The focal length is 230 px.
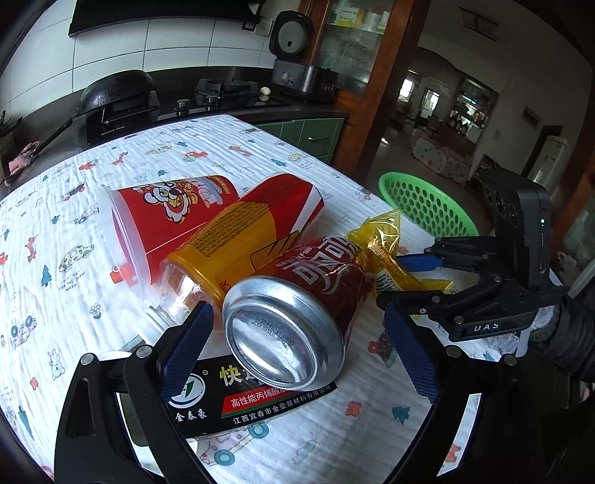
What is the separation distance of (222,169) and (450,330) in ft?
1.09

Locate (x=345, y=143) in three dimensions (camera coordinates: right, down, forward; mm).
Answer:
(248, -527, 1151)

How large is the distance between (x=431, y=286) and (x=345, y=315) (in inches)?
4.54

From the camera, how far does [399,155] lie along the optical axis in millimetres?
3313

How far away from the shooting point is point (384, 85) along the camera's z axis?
2.841ft

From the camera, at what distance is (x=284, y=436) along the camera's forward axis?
10.9 centimetres

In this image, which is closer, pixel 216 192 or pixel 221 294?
pixel 221 294

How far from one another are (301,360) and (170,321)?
3.10 inches

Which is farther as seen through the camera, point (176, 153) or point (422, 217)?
point (422, 217)

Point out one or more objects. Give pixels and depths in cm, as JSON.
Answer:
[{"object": "red can", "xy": [297, 313], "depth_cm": 8.2}]

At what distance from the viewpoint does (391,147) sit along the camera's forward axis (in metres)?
3.58

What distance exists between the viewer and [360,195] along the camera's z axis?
1.141 feet

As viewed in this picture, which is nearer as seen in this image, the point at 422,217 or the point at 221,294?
the point at 221,294

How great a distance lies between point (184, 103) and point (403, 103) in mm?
5600

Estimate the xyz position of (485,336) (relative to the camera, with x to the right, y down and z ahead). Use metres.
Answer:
(0.129, 0.067, 0.110)

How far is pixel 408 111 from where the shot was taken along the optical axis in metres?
4.43

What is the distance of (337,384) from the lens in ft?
0.47

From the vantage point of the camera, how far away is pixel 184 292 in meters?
0.11
